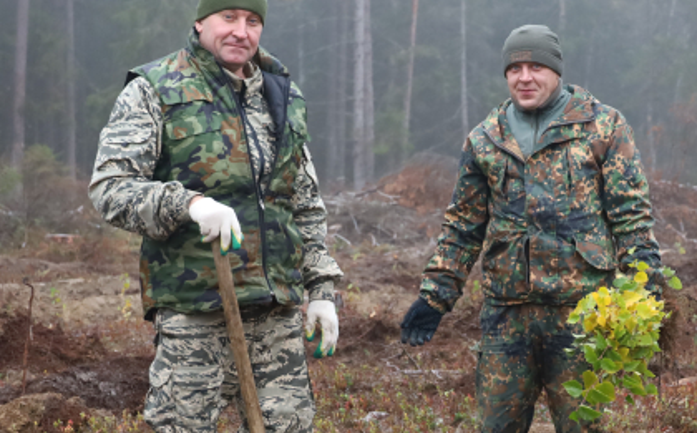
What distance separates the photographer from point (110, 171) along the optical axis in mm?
3566

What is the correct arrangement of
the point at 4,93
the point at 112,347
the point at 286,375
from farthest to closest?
the point at 4,93 > the point at 112,347 > the point at 286,375

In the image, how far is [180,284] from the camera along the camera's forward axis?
3.64m

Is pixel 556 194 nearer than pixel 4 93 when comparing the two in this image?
Yes

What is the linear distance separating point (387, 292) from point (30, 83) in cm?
2443

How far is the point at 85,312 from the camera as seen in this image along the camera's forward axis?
12.4 metres

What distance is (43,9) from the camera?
114 ft

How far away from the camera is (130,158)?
361 centimetres

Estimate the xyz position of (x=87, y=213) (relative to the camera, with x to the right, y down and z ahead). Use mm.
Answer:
(-5739, -66, 21001)

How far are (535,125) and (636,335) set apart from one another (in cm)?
117

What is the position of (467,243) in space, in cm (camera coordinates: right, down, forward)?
(55, 12, 442)

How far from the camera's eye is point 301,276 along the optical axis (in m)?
3.98

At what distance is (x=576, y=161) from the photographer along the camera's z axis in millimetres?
4159

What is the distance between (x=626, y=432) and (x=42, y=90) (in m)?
31.5

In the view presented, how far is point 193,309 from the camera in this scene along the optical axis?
3.61 meters

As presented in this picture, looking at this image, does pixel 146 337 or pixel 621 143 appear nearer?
pixel 621 143

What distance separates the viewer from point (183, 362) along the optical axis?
3621 mm

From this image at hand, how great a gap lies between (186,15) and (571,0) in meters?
18.4

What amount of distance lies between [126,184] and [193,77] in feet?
1.87

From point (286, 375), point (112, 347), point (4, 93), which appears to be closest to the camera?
point (286, 375)

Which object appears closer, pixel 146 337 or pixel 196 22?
pixel 196 22

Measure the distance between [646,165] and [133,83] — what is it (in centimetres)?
3466

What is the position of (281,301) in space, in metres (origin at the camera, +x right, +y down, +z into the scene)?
(-0.26, 0.33, 3.74)
